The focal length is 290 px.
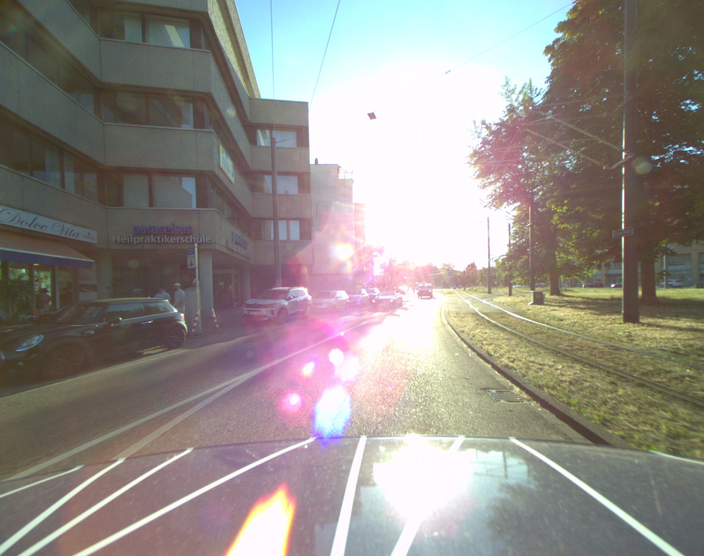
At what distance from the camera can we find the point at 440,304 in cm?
2399

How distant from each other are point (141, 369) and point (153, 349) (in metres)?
1.00

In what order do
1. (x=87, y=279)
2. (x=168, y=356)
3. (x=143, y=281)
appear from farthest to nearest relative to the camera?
(x=143, y=281) → (x=87, y=279) → (x=168, y=356)

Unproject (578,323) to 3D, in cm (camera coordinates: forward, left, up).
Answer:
(1037, -849, -169)

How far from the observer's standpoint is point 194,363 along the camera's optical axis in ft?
22.9

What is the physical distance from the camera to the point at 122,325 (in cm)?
718

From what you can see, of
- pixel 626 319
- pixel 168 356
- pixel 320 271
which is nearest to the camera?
pixel 168 356

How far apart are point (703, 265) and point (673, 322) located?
2986 inches

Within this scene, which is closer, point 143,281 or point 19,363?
point 19,363

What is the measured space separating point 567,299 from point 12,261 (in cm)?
2646

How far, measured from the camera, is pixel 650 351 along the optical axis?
6398mm

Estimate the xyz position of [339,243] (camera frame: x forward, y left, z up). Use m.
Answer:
(39.98, 1.55, 4.70)

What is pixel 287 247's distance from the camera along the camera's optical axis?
24.6 meters

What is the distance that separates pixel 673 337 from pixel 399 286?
55.0m

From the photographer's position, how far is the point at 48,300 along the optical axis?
13287 millimetres

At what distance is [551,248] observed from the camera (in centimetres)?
1945

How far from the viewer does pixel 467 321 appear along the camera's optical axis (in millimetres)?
12560

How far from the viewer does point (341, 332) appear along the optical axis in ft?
35.1

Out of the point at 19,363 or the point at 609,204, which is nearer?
the point at 19,363

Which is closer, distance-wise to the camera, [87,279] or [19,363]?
[19,363]

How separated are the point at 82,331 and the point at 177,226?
962 centimetres

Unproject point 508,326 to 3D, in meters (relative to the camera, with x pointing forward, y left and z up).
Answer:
(10.91, -6.11, -1.89)

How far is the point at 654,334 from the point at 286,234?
2330 centimetres
